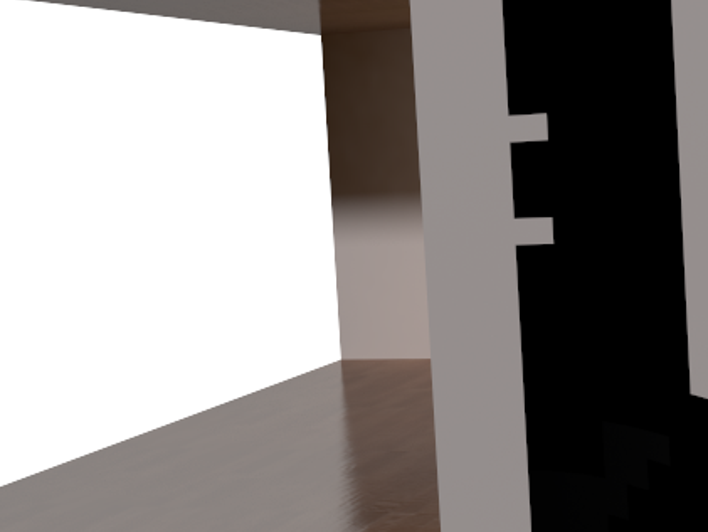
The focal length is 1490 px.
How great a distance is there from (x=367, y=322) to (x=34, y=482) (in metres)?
4.42

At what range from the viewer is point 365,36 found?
1222 cm

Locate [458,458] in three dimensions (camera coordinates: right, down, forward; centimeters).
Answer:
(37, 69, 534)

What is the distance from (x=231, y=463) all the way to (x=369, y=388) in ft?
8.19

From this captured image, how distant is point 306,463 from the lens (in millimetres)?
8463

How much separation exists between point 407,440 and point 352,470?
0.80 m

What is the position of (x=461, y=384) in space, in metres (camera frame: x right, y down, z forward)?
(0.38, 0.42, 5.31)

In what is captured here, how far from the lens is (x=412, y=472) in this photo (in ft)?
26.4

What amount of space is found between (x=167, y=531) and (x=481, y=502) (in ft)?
7.59

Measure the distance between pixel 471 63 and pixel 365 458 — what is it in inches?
148

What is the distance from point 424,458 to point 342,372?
350 cm

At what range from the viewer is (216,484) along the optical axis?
8.12m

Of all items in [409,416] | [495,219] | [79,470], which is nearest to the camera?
[495,219]

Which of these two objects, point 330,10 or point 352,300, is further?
point 352,300

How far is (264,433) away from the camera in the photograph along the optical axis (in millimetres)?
9482

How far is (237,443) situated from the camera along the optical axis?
30.2ft

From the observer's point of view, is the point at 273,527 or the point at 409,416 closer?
the point at 273,527

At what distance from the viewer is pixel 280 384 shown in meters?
11.4

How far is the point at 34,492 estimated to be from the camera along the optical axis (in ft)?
27.1

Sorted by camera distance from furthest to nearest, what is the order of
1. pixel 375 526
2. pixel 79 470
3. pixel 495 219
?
pixel 79 470
pixel 375 526
pixel 495 219

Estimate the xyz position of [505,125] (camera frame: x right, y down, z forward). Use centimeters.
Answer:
(53, -49, 515)

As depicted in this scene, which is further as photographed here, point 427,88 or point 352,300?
point 352,300

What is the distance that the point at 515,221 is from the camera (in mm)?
5174
